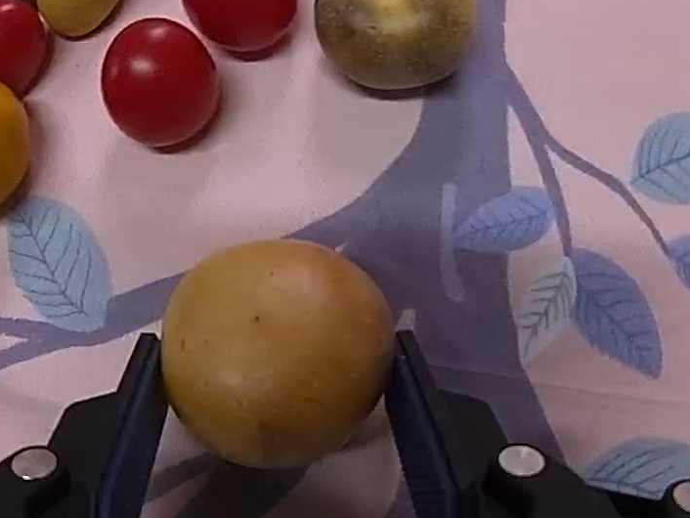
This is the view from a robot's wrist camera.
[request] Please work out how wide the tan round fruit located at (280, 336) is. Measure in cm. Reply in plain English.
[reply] From the image, the width of the tan round fruit located at (280, 336) is estimated at 4.1 cm.
